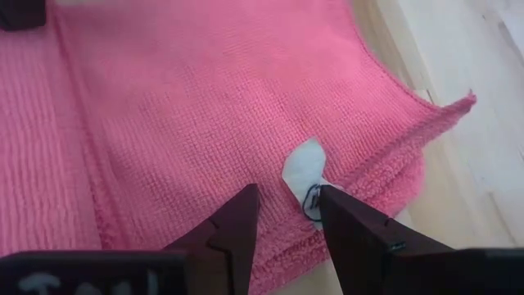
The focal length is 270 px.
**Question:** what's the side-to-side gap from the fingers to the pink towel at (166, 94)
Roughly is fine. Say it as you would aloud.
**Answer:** five centimetres left

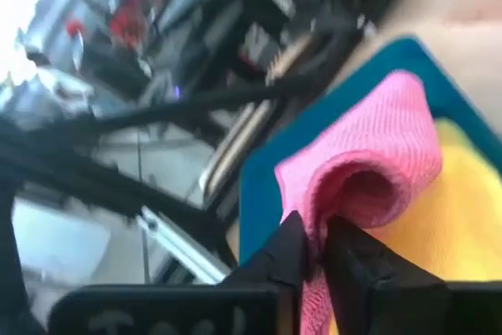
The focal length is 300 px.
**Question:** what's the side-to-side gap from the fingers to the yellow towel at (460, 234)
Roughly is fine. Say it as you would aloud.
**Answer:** seven centimetres right

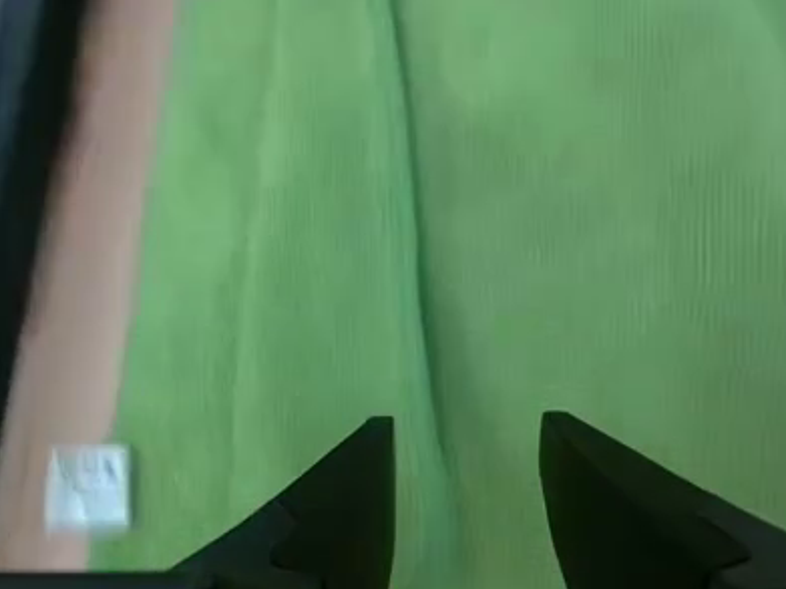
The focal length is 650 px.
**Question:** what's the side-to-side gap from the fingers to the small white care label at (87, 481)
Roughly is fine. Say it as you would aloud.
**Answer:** ten centimetres left

